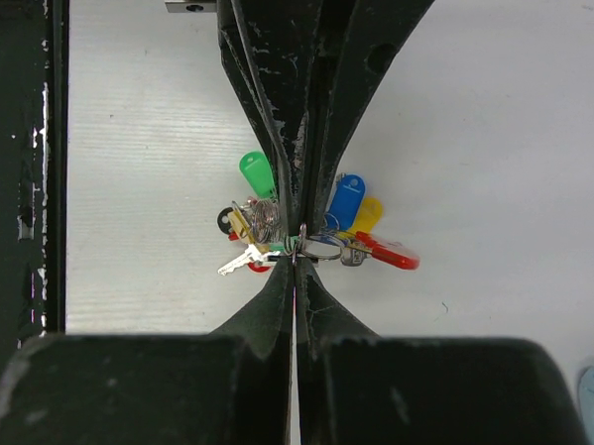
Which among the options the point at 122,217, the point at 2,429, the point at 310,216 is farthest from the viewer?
the point at 122,217

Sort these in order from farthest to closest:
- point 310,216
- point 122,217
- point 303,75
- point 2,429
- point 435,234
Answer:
point 435,234, point 122,217, point 310,216, point 303,75, point 2,429

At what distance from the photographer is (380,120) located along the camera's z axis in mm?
320

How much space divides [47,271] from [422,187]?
305 millimetres

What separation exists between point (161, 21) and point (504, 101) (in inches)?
11.59

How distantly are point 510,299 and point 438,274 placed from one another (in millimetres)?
68

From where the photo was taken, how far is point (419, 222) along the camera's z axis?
1.055 feet

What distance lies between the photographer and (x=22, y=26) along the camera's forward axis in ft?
0.971

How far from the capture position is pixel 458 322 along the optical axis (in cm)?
32.3

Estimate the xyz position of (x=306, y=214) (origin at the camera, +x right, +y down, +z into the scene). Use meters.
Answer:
(0.004, -0.003, 0.141)

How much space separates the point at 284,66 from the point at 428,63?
0.276 m

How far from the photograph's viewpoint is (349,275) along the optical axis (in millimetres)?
316

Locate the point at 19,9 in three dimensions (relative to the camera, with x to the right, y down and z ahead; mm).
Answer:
(-213, -164, 296)

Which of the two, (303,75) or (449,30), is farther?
(449,30)

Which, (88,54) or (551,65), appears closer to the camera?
(88,54)

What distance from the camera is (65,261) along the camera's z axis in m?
0.298

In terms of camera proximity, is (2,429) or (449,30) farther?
(449,30)

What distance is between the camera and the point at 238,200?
310mm

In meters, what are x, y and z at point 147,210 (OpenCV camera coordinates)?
(-0.118, -0.009, 0.304)

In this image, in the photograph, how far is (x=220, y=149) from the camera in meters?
0.310

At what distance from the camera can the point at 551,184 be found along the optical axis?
1.091ft

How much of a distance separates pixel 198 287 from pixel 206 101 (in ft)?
0.487

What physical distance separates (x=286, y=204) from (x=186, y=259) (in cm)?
19.2
